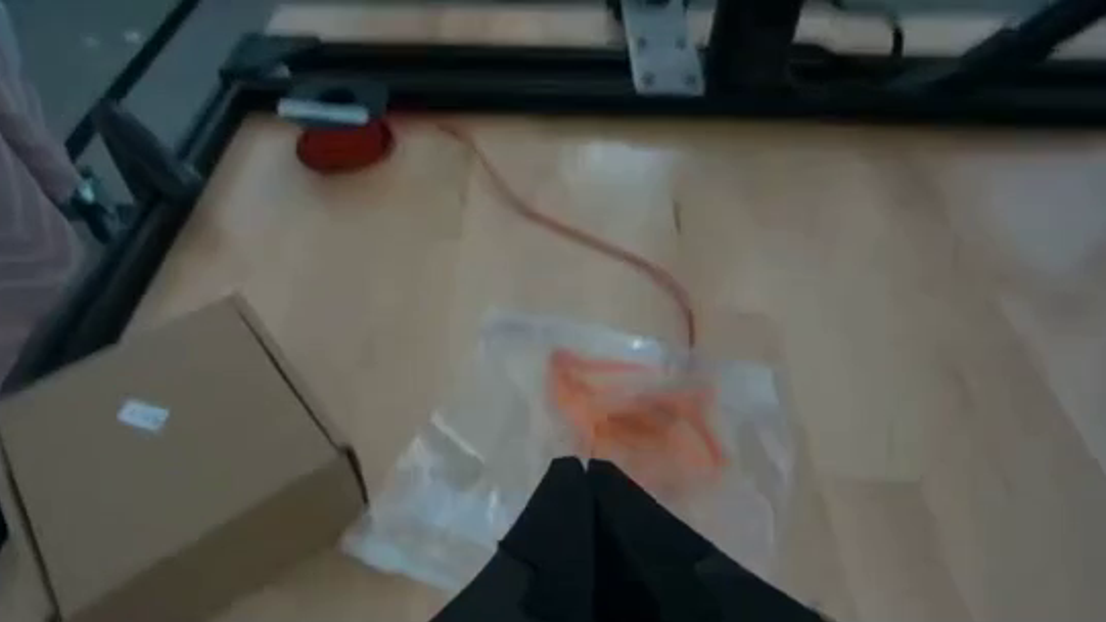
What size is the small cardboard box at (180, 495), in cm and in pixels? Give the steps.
Real size ≈ 11.0 cm
Edge pixels: (108, 351), (232, 598)
Apparent size = √((232 - 108)² + (598 - 351)²) = 276 px
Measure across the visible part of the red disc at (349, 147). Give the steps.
Real size ≈ 6.1 cm
Edge pixels: (297, 155), (390, 141)
Apparent size = √((390 - 297)² + (155 - 141)²) = 94 px
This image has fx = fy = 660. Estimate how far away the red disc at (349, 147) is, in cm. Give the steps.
Distance = focal length × real size / apparent size = 660 × 6.1 / 94 = 42.8 cm
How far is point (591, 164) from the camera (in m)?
0.433
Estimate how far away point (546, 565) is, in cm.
6.9
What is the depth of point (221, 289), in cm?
36.0
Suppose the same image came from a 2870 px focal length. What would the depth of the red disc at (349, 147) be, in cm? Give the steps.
Distance = focal length × real size / apparent size = 2870 × 6.1 / 94 = 186.2 cm
